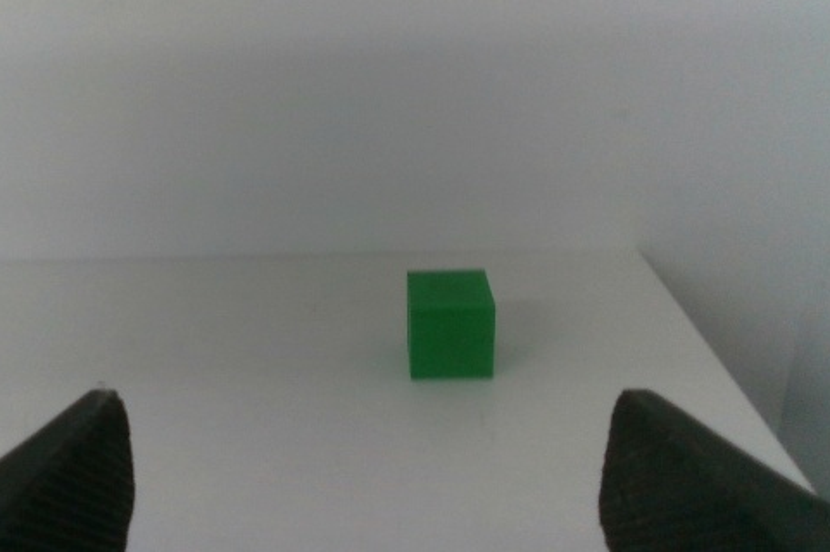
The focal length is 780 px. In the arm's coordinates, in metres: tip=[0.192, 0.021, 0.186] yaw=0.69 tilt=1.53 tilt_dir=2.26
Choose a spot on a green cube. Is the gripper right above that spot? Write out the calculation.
Green cube: pixel (449, 326)
Where the gripper would land: below the picture
Offset right in the picture ≈ 0.063 m
Offset up in the picture ≈ 0.310 m
Picture right, in the arm's axes = (cos(yaw), sin(yaw)) = (cos(0.69), sin(0.69)) = (0.771, 0.637)
Picture up, in the arm's axes = (-sin(yaw), cos(yaw)) = (-0.637, 0.771)
Move = offset right * picture right + offset up * picture up = 0.063 * (0.771, 0.637) + 0.310 * (-0.637, 0.771) = (-0.149, 0.279) m
New position = tip + move = (0.192, 0.021) + (-0.149, 0.279) = (0.043, 0.300) m
Distance to move = sqrt((-0.149)^2 + 0.279^2) = 0.316 m
Lined up (within 0.02 m)? 0.316 >= 0.02, so no
